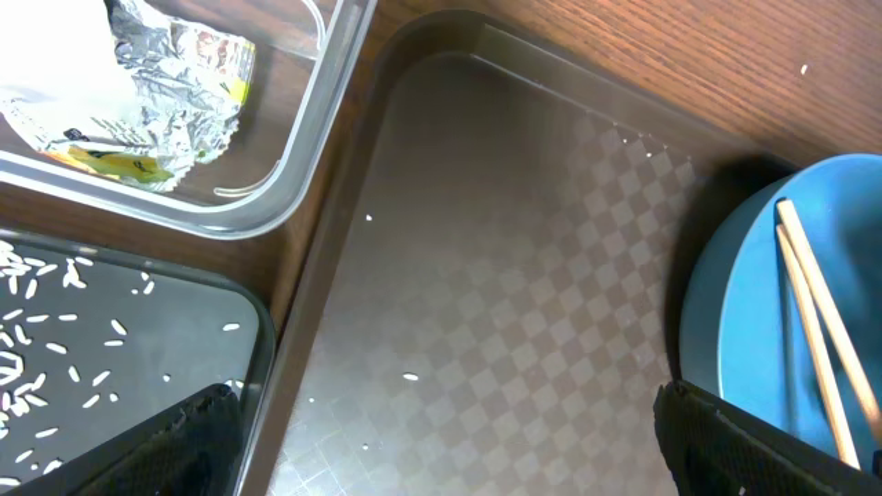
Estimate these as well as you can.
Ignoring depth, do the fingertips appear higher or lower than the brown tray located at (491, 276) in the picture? lower
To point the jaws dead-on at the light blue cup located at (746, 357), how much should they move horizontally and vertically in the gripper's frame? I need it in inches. right by 7.1 inches / down by 4.0 inches
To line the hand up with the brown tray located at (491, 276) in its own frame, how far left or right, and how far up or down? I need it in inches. right by 0.9 inches / down by 1.5 inches
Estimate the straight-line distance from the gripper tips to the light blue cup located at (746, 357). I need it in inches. approximately 9.8 inches
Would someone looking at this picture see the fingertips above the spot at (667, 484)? yes
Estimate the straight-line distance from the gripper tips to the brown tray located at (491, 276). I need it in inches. approximately 5.2 inches
